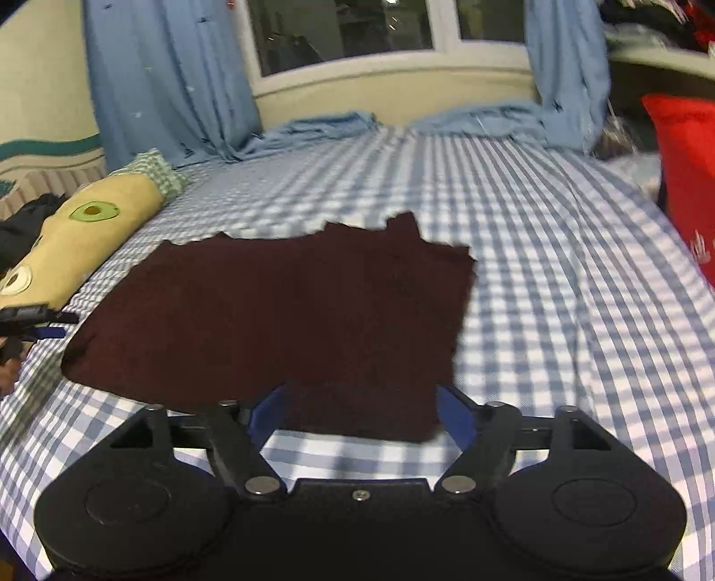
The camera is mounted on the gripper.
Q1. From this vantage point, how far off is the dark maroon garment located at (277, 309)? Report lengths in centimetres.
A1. Approximately 38.1 centimetres.

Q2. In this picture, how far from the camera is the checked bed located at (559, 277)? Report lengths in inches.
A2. Approximately 13.8 inches.

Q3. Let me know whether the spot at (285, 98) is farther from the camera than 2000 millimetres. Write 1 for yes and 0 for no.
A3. 0

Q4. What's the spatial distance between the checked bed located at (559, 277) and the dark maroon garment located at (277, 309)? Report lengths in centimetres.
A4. Approximately 33.8 centimetres.

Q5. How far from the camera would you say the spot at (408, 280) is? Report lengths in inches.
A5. Approximately 14.5 inches.

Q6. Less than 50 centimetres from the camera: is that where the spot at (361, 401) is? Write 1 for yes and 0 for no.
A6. 1

